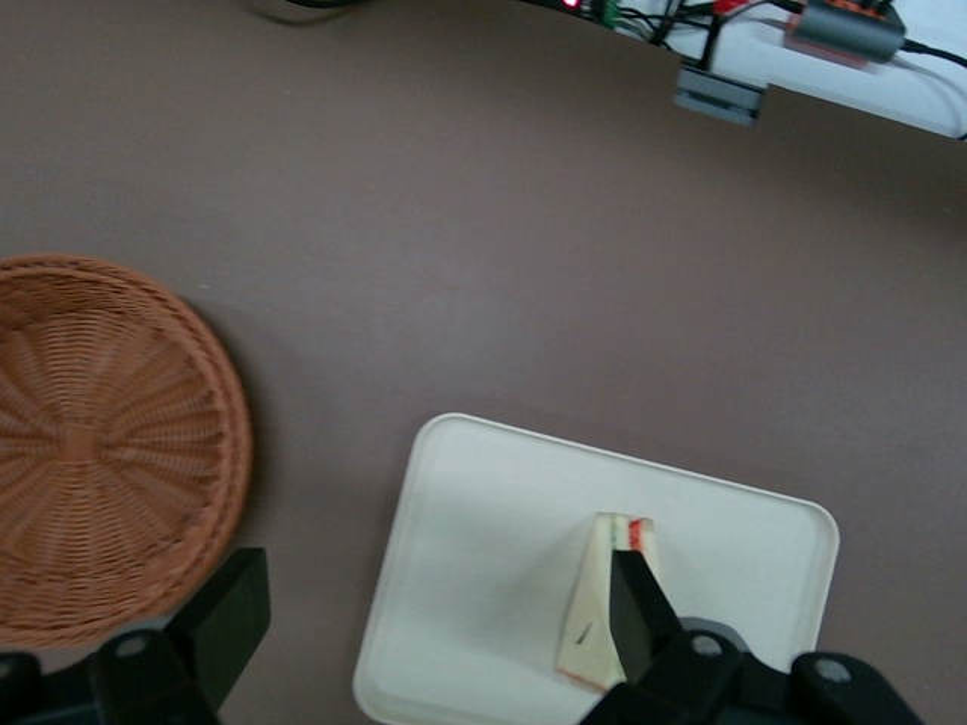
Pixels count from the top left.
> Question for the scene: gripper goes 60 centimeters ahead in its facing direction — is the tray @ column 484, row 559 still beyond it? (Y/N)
N
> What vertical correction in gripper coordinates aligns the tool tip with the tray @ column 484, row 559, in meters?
0.162 down
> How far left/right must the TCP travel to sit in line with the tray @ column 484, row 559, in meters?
0.011 to the right
